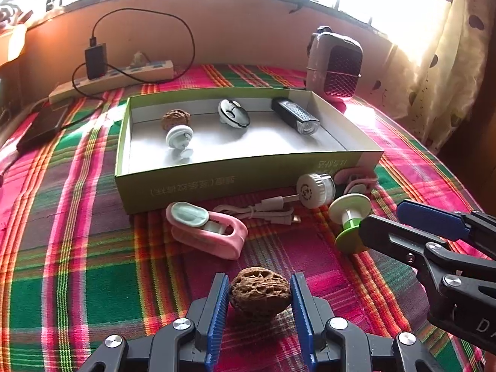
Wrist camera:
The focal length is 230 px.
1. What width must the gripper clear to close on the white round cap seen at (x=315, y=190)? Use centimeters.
Approximately 3 cm.
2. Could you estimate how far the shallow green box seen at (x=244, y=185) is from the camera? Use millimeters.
Approximately 168 mm.
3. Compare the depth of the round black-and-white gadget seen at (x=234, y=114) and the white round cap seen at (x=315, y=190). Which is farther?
The round black-and-white gadget.
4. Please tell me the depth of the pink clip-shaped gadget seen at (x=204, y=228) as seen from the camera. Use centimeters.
Approximately 13 cm.
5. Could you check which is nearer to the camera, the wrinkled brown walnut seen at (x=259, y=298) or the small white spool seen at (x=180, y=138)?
The wrinkled brown walnut.
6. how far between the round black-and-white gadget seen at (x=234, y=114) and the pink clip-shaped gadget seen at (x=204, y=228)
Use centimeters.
Approximately 15 cm.
